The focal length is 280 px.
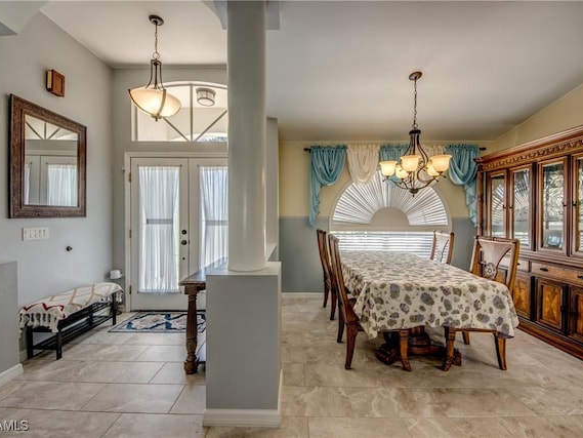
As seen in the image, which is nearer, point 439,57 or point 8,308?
point 8,308

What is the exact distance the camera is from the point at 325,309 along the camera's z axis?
3.81 m

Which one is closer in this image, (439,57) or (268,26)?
(268,26)

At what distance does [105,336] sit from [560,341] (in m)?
4.49

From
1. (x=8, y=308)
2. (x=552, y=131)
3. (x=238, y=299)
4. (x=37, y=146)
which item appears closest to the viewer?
(x=238, y=299)

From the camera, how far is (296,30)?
2.43 meters

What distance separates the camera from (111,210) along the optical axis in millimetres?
3654

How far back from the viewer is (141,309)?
145 inches

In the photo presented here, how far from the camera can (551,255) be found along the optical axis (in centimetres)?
284

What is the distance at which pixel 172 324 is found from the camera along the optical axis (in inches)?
127

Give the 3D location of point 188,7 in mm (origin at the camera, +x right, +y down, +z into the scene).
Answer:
(-965, -1962, 2592)

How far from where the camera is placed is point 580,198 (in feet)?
8.76

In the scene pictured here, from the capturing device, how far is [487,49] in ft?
8.62

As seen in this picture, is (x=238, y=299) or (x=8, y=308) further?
(x=8, y=308)

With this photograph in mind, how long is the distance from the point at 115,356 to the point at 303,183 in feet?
10.5

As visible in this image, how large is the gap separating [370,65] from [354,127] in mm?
1230

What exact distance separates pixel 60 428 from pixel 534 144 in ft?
15.3

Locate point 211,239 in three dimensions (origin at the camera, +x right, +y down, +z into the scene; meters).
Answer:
(-1.07, 0.27, 3.71)

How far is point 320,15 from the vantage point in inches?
90.2

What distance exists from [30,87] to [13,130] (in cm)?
49

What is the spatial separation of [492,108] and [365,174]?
5.67 feet

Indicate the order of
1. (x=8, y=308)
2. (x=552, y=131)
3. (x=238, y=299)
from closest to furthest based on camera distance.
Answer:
(x=238, y=299) → (x=8, y=308) → (x=552, y=131)

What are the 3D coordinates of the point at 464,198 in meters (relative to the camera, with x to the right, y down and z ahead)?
(2.67, -0.32, 4.39)
